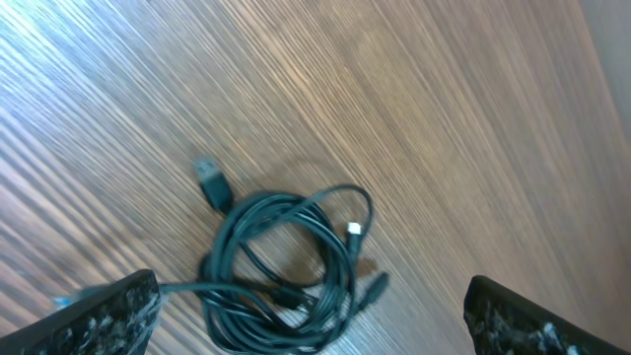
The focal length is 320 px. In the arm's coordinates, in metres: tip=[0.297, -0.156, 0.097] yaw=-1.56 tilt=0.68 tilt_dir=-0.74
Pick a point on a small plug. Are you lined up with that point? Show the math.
Small plug: at (213, 182)
Going straight down, the gripper lands at: (231, 240)
Gap right in the image ≈ -0.009 m
Gap up in the image ≈ 0.032 m
Image right, in the arm's axes = (cos(yaw), sin(yaw)) = (cos(-1.56), sin(-1.56)) = (0.011, -1.000)
Image up, in the arm's axes = (-sin(yaw), cos(yaw)) = (1.000, 0.011)
Move = gap right × image right + gap up × image up = -0.009 × (0.011, -1.000) + 0.032 × (1.000, 0.011) = (0.032, 0.009) m
Goal = tip + move = (0.297, -0.156) + (0.032, 0.009) = (0.329, -0.147) m
Distance to move = √(0.032² + 0.009²) = 0.033 m
Lined up (within 0.02 m)? 0.033 ≥ 0.02, so no
